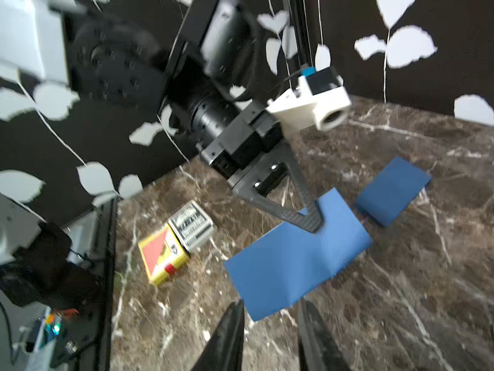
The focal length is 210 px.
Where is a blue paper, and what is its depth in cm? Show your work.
Position in the image: (292, 259)
Endpoints: (240, 295), (355, 216)
Apparent size = √((355 - 240)² + (295 - 216)²) = 140 px
Physical size ≈ 11.6 cm
Depth = focal length × physical size / apparent size = 210 × 11.6 / 140 = 17.4 cm
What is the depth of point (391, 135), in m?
0.43
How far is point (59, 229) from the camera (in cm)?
33.2
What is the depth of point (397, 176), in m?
0.34
